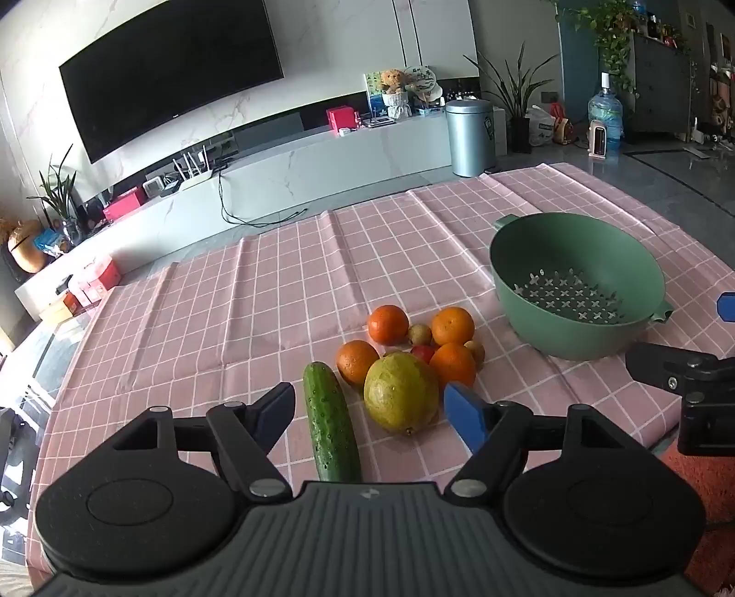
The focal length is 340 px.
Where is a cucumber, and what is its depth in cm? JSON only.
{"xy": [330, 425], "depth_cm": 26.8}
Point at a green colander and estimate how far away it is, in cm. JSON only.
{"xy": [580, 289], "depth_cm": 37.2}
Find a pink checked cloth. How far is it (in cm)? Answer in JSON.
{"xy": [230, 322], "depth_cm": 45.1}
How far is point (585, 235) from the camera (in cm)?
35.6
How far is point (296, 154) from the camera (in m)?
1.590
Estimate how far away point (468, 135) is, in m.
1.503
